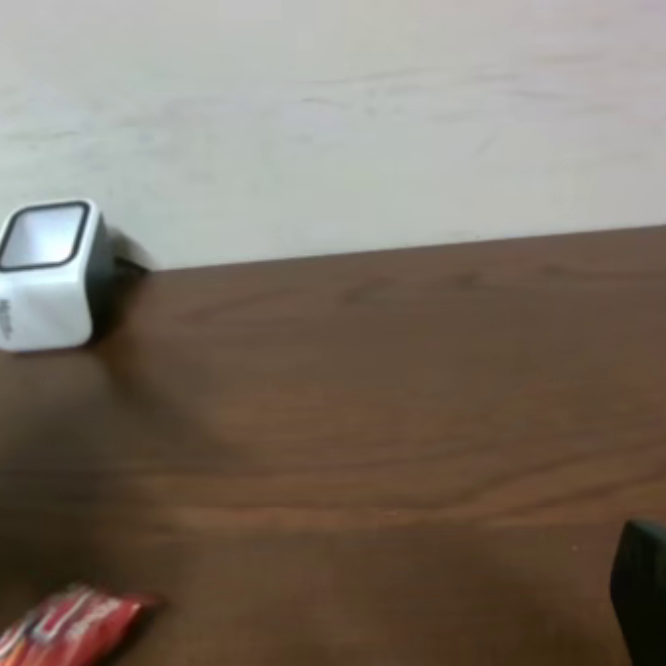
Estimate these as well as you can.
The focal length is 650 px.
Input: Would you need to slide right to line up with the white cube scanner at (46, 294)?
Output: No
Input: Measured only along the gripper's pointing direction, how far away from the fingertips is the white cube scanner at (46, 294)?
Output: 37.7 cm
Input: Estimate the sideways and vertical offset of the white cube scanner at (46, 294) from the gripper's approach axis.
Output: Left 17.2 cm and down 8.6 cm
